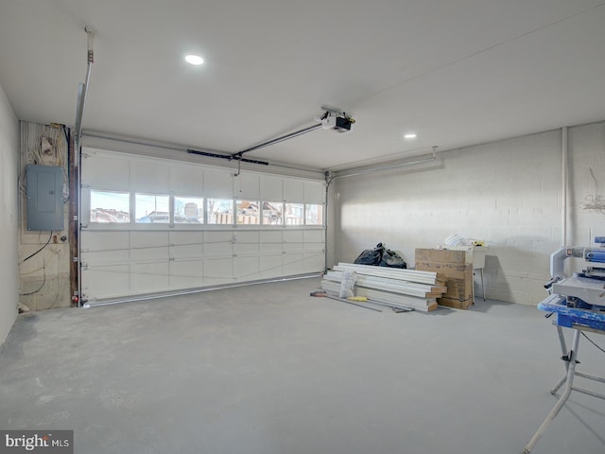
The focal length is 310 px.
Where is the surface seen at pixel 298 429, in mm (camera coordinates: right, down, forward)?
(-27, 1282, 1937)

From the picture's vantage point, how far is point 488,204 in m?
5.65

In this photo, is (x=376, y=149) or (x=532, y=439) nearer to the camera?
(x=532, y=439)

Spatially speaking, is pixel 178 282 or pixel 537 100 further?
pixel 178 282

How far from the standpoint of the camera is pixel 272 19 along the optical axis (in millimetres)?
2316

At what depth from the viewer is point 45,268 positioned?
472 cm

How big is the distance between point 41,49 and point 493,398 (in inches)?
187

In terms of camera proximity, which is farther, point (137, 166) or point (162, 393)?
point (137, 166)

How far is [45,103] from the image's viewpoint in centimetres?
392

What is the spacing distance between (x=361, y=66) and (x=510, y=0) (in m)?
1.23

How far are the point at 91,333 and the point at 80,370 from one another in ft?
3.65

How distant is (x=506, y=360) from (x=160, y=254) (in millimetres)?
5423

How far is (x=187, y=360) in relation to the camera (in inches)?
115

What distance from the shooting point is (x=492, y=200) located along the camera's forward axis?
5.59 metres

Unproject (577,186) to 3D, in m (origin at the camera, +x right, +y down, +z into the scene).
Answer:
(4.18, -0.61, 4.66)

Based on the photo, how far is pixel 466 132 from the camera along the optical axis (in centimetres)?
504

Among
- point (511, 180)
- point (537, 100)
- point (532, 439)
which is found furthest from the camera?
point (511, 180)

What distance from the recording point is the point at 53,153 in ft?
15.6

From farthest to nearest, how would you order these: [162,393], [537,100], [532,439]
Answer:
[537,100] → [162,393] → [532,439]

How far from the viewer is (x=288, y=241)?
7684 mm

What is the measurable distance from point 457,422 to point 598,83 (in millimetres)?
3804

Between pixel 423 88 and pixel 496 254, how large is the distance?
3617 mm

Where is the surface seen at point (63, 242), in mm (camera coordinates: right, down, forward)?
(-3787, 247, 4859)
